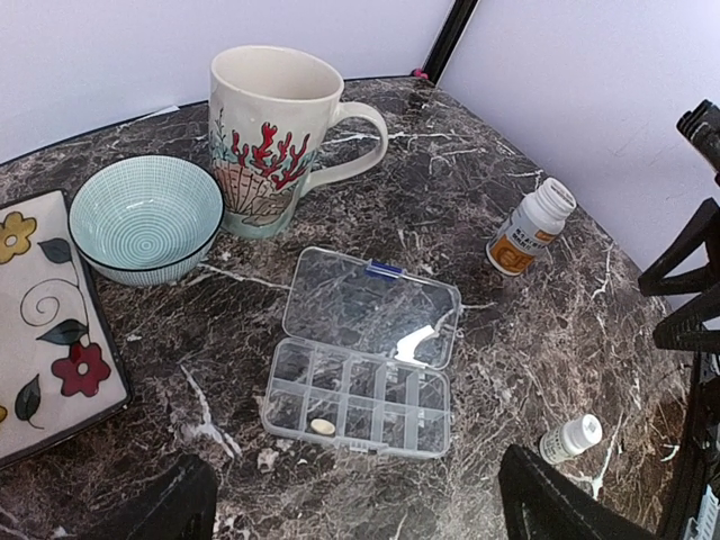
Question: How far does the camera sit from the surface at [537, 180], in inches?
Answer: 22.1 in

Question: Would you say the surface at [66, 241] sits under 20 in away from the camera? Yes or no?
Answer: Yes

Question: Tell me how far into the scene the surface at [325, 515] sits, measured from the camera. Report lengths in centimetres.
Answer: 20.6 cm

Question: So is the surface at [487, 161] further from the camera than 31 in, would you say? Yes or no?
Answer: No

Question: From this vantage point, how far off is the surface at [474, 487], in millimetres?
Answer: 242 mm

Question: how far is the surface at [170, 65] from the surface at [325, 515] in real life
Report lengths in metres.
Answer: 0.473 m

